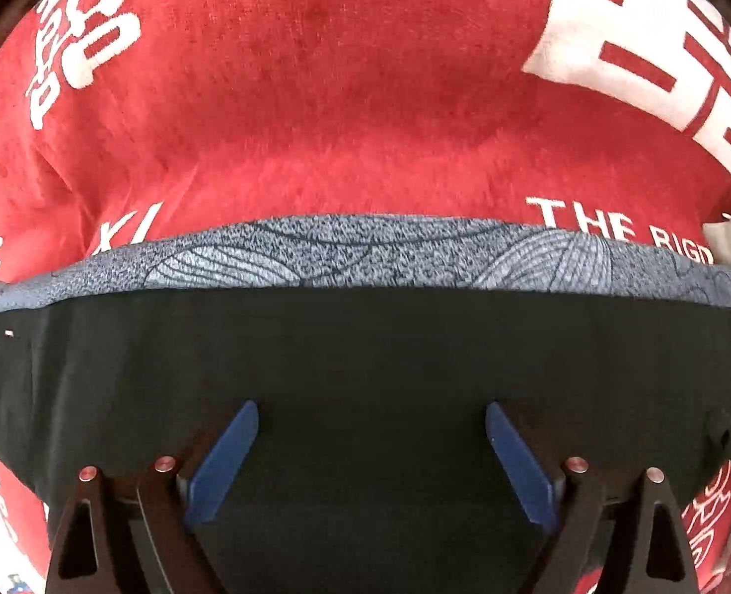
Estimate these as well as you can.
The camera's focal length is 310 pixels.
Q1. distance camera the folded black pants at pixel (368, 354)
Tell me briefly.
A1. 12.6 centimetres, roughly.

Q2. I want to know how far the spot at pixel (363, 512) is from the camera. Tell me briefly.
A2. 10.3 centimetres or so.

Q3. the spot at pixel (263, 370) or the spot at pixel (198, 470) nearer to camera
Tell me briefly.
A3. That's the spot at pixel (198, 470).

Q4. Report the depth value at the spot at pixel (469, 559). Tell me briefly.
A4. That's 9.0 centimetres.

Q5. depth from camera for the spot at pixel (408, 313)
Tell me briefly.
A5. Estimated at 13.1 centimetres.

